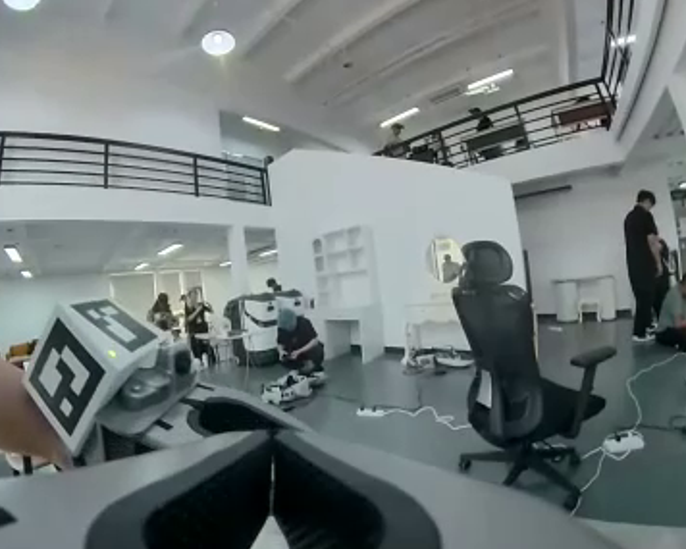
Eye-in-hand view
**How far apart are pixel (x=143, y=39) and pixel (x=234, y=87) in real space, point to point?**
7 feet

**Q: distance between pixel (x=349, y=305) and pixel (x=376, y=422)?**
8 feet

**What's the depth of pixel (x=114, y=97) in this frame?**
11 feet

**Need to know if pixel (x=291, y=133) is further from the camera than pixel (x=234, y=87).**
Yes

